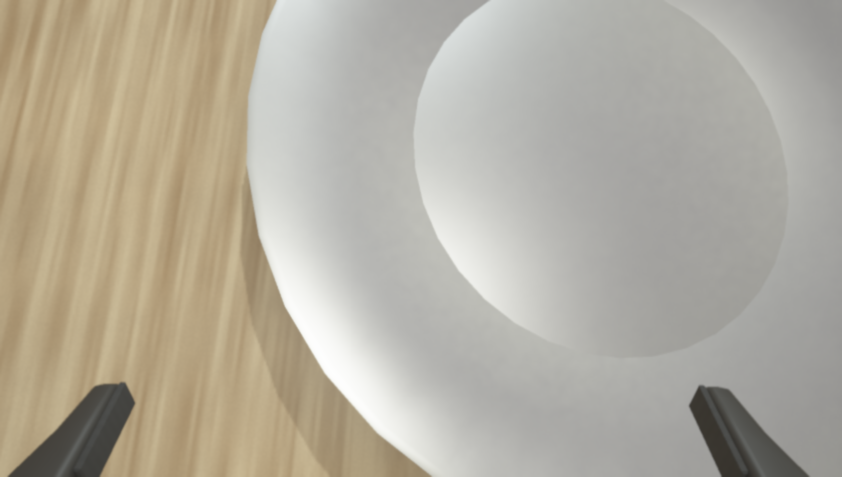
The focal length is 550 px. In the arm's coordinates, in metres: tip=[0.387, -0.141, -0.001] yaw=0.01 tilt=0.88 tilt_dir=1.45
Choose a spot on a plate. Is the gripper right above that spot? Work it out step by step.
Plate: at (559, 223)
Going straight down, the gripper lands at: (376, 381)
Error right in the picture ~ 0.068 m
Error up in the picture ~ 0.056 m
Picture right, in the arm's axes = (cos(yaw), sin(yaw)) = (cos(0.01), sin(0.01)) = (1.000, 0.010)
Picture up, in the arm's axes = (-sin(yaw), cos(yaw)) = (-0.010, 1.000)
Move = error right * picture right + error up * picture up = 0.068 * (1.000, 0.010) + 0.056 * (-0.010, 1.000) = (0.067, 0.057) m
Target = tip + move = (0.387, -0.141) + (0.067, 0.057) = (0.454, -0.084) m
Length of the move = sqrt(0.067**2 + 0.057**2) = 0.088 m
Lined up (within 0.02 m)? 0.088 >= 0.02, so no
